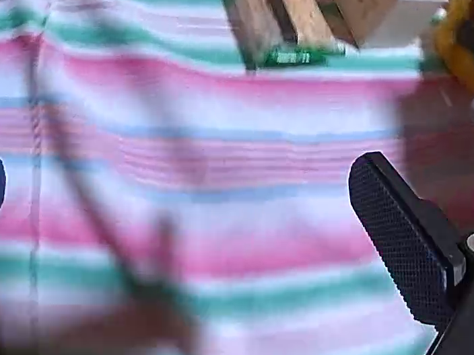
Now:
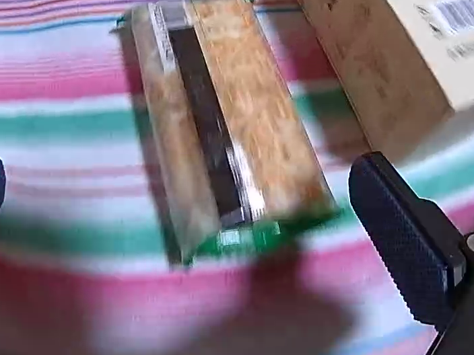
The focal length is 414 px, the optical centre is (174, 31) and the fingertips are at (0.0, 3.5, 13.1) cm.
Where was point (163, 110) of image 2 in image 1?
out of view
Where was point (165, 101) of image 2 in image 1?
out of view
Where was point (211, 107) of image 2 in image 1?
out of view
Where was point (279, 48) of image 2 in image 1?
out of view
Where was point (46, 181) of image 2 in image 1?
[167, 22]
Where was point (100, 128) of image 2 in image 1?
[199, 0]
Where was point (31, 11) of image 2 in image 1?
out of view
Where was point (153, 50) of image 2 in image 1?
out of view
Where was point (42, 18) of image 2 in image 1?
out of view
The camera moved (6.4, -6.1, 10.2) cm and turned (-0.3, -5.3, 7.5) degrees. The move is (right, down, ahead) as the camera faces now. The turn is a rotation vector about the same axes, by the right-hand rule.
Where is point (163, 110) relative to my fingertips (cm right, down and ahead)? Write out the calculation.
Same point in image 1: out of view, so can't triangulate
Depth ≈ 13.9 cm
Right of the camera = (x - centre x) * depth / focal length = (163 - 174) * 13.9 / 414 = -0.4 cm
Down from the camera = (y - centre y) * depth / focal length = (110 - 31) * 13.9 / 414 = 2.7 cm
Offset = (right, down, depth) - fingertips = (-0.4, 2.7, 13.9) - (0.0, 3.5, 13.1) = (-0.4, -0.8, 0.8) cm
Is that point where the fingertips would close? maybe
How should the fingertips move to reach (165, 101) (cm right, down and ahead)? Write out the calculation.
Same point in image 1: out of view, so can't triangulate
Depth ≈ 14.0 cm
Right of the camera = (x - centre x) * depth / focal length = (165 - 174) * 14.0 / 414 = -0.3 cm
Down from the camera = (y - centre y) * depth / focal length = (101 - 31) * 14.0 / 414 = 2.4 cm
Offset = (right, down, depth) - fingertips = (-0.3, 2.4, 14.0) - (0.0, 3.5, 13.1) = (-0.3, -1.1, 0.9) cm
Is that point where the fingertips would close? maybe
